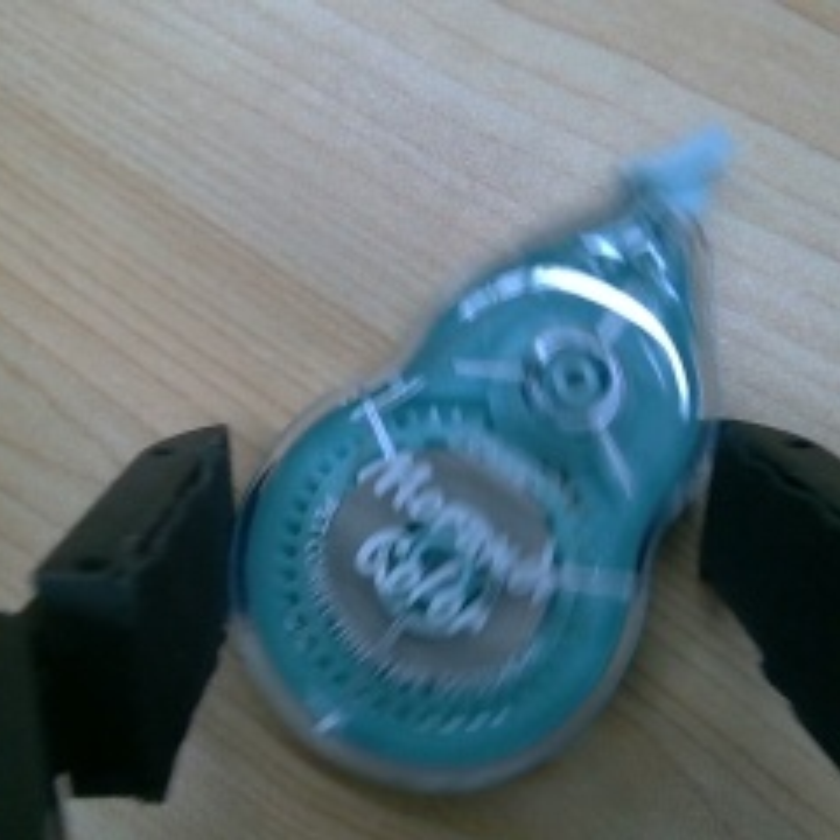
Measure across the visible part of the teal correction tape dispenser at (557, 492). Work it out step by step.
Real size ≈ 4.3 cm
Endpoints: (428, 331), (642, 599)
Size in pixels = √((642 − 428)² + (599 − 331)²) = 343 px
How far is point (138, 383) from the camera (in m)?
0.108
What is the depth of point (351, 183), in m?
0.113
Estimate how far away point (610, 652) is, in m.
0.095
